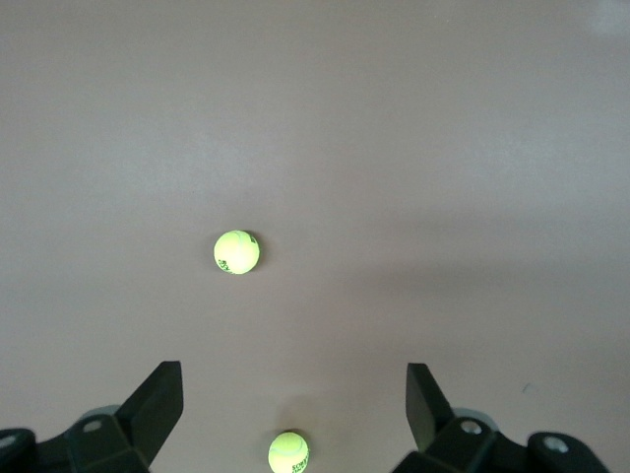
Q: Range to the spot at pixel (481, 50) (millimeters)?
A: About 581 mm
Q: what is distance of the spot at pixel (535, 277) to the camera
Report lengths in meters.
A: About 0.631 m
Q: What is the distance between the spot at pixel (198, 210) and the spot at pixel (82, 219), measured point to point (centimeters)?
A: About 19.3 cm
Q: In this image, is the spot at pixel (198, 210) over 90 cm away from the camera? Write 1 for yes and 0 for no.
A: 0
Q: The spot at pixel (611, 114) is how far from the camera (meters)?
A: About 0.594 m
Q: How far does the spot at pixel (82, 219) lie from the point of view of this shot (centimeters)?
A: About 62.1 cm
